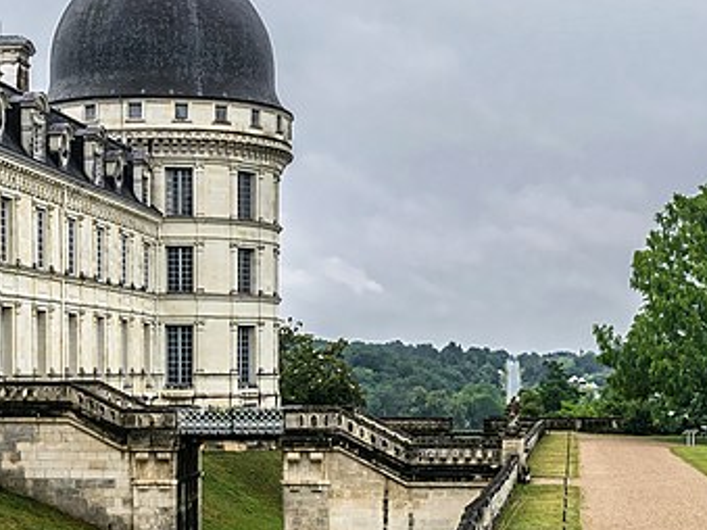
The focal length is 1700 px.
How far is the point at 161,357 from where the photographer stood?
63.7m

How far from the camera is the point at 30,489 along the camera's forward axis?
1630 inches

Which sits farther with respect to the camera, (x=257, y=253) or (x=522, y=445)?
(x=257, y=253)

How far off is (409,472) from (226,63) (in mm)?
25190

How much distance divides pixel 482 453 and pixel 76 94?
88.8 ft

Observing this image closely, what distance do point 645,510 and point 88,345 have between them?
74.1 feet

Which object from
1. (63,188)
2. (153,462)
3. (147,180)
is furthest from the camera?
(147,180)

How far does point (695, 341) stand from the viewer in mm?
67953

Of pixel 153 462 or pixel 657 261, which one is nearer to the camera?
pixel 153 462

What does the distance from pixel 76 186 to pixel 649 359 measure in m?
26.9

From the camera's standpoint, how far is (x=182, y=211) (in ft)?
210

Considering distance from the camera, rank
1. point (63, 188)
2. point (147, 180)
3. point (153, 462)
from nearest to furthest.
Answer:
point (153, 462) < point (63, 188) < point (147, 180)

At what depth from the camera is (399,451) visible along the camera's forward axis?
1727 inches

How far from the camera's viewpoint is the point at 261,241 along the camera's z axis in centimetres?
6547

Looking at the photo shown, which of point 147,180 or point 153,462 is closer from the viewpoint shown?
point 153,462

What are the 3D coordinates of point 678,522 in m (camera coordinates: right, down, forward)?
(6.35, 5.02, 33.40)

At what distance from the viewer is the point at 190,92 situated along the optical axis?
2486 inches

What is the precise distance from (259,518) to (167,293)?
44.3ft

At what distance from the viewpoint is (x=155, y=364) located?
207ft

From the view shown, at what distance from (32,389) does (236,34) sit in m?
26.4

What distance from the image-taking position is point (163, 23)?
63828 millimetres

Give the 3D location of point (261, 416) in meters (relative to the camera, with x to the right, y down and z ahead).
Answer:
(-2.32, 3.82, 43.20)

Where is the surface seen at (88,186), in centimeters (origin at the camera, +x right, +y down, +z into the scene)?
(-808, -239, 5191)
